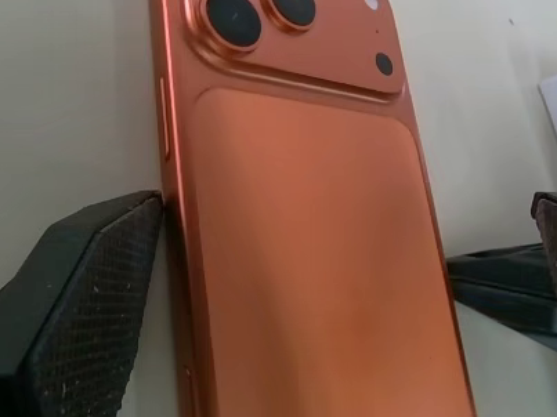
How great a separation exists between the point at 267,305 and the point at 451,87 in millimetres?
115

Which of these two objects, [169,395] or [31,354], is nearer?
[31,354]

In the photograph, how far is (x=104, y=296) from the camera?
0.247 feet

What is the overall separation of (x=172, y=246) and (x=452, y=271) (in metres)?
0.086

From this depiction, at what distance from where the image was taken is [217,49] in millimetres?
107

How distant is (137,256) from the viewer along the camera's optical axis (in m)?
0.090

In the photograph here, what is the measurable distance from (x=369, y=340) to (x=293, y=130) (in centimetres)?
4.8

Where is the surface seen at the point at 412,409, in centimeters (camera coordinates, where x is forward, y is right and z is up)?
(12.1, 2.9, -4.4)

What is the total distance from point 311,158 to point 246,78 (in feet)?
0.073

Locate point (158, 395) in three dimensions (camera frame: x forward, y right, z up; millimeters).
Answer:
(96, -21, -32)

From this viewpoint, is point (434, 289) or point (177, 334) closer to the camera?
point (177, 334)

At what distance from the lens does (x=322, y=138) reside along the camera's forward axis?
12.2 cm

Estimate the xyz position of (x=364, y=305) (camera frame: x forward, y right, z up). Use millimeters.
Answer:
(119, 18, -21)

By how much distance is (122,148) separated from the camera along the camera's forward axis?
102mm

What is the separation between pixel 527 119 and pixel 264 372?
16.5 cm

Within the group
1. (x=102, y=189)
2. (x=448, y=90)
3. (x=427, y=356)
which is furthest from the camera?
(x=448, y=90)

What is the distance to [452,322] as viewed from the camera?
136mm

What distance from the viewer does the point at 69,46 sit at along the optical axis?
10.0 centimetres

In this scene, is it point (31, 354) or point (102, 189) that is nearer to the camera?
point (31, 354)

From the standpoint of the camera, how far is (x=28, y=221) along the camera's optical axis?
0.090 meters

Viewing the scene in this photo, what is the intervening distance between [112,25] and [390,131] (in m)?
0.072

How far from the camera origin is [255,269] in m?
0.103

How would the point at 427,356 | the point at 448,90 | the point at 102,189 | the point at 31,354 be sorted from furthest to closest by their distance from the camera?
the point at 448,90
the point at 427,356
the point at 102,189
the point at 31,354
